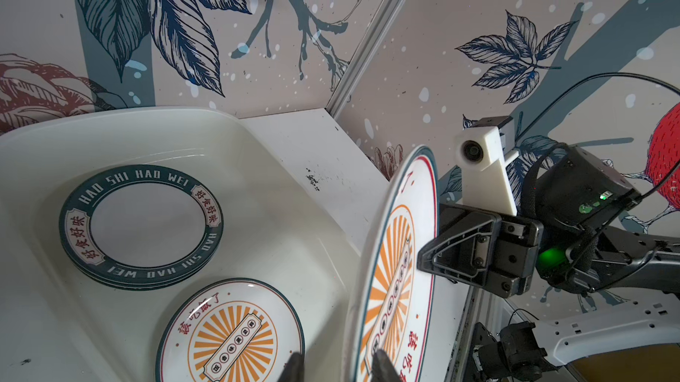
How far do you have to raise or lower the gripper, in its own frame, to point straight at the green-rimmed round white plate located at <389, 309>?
Move the gripper 2.2 cm down.
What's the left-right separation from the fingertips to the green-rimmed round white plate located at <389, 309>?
3.1 cm to the right or so.
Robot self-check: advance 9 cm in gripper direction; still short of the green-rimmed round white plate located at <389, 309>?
No
